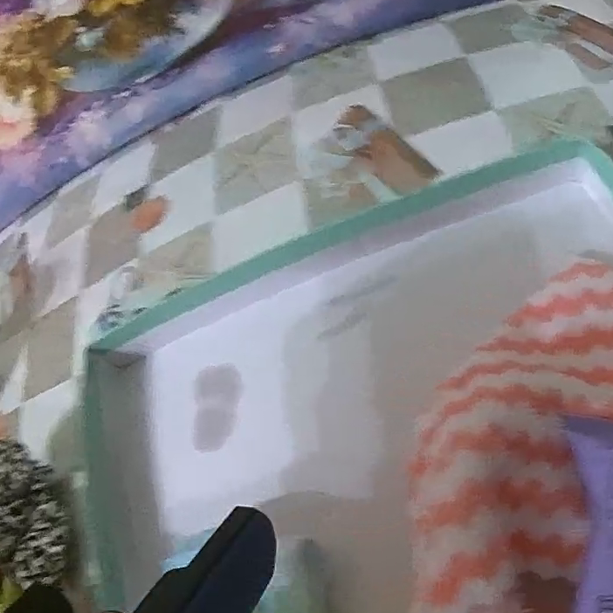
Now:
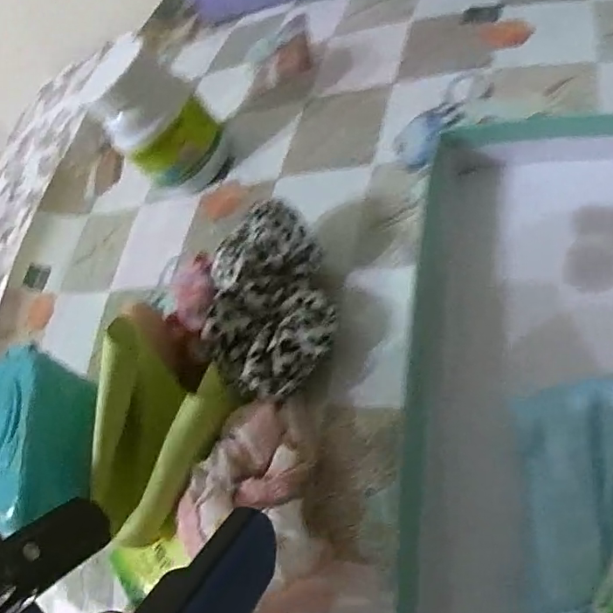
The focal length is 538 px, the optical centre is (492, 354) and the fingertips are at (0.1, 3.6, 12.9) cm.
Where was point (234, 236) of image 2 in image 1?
out of view
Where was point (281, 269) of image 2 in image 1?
[24, 491]
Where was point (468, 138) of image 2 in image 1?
[106, 346]
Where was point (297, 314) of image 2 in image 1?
[38, 525]
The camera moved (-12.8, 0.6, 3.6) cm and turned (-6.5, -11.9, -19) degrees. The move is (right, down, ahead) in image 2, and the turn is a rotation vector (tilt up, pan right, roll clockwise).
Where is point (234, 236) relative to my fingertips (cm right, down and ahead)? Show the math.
Match in image 1: out of view, so can't triangulate
Depth ≈ 22.9 cm
Right of the camera ≈ -12.2 cm
Down from the camera ≈ -5.6 cm
From the fingertips = (right, down, depth) - fingertips = (-12.2, -5.6, 22.9) - (0.1, 3.6, 12.9) = (-12.3, -9.2, 10.0) cm
Between the fingers? no
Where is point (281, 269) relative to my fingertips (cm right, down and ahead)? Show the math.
Match in image 1: (24, 491)
Lens distortion: too large to triangulate
Depth ≈ 22.7 cm
Right of the camera ≈ -9.5 cm
Down from the camera ≈ -3.8 cm
From the fingertips = (right, down, depth) - fingertips = (-9.5, -3.8, 22.7) - (0.1, 3.6, 12.9) = (-9.6, -7.4, 9.8) cm
Between the fingers? no
